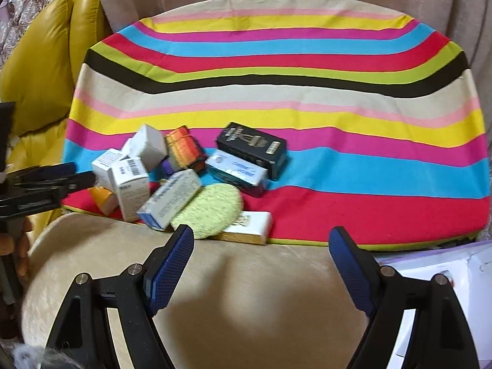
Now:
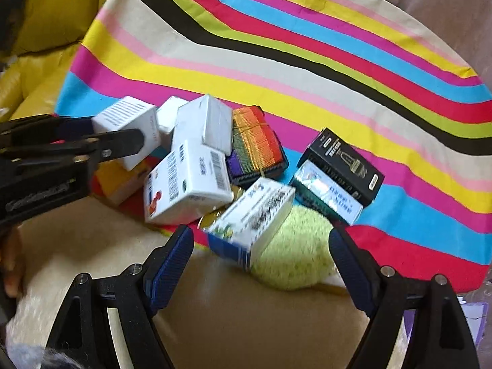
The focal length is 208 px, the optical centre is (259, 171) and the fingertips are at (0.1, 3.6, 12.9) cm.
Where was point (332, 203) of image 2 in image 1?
[236, 173]
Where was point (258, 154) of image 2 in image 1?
[182, 156]
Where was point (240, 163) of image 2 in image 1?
[171, 165]
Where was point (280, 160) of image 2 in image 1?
[199, 155]
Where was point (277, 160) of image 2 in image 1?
[196, 156]
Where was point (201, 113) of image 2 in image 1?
[138, 140]
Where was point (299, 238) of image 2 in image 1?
[206, 205]
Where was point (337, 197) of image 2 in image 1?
[240, 167]
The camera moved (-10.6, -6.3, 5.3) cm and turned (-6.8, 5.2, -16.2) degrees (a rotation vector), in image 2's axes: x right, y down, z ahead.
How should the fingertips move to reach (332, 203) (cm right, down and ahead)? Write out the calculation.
In image 1: (236, 173)
Lens distortion: small
Corrected for the turn = (236, 173) rotated by (6.8, -5.2, 16.2) degrees = (221, 139)
Parallax in x = 221 - 332 = -111 px
Pixels from centre = 221 - 259 = -38 px
Depth = (focal length * move right - pixels from centre * move ahead) / parallax = (208 * (-10.6) - (-38) * 5.3) / (-111) = (-2204.8 - (-201.4)) / (-111) = -2003.4 / (-111) = 18.0 cm
Right of the camera: about 6.7 cm
Down from the camera: about 2.9 cm
From the fingertips = (right, down, depth) - fingertips = (6.7, 2.9, 18.0) - (0.1, 3.6, 12.9) = (6.6, -0.7, 5.1) cm
Between the fingers? no
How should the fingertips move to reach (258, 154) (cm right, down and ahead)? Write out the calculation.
In image 1: (182, 156)
Lens distortion: small
Corrected for the turn = (182, 156) rotated by (6.8, -5.2, 16.2) degrees = (169, 105)
Parallax in x = 169 - 258 = -89 px
Pixels from centre = 169 - 259 = -90 px
Depth = (focal length * move right - pixels from centre * move ahead) / parallax = (208 * (-10.6) - (-90) * 5.3) / (-89) = (-2204.8 - (-477)) / (-89) = -1727.8 / (-89) = 19.4 cm
Right of the camera = (x - centre x) * depth / focal length = (258 - 259) * 19.4 / 208 = -0.1 cm
Down from the camera = (y - centre y) * depth / focal length = (154 - 171) * 19.4 / 208 = -1.6 cm
From the fingertips = (right, down, depth) - fingertips = (-0.1, -1.6, 19.4) - (0.1, 3.6, 12.9) = (-0.2, -5.2, 6.5) cm
Between the fingers? no
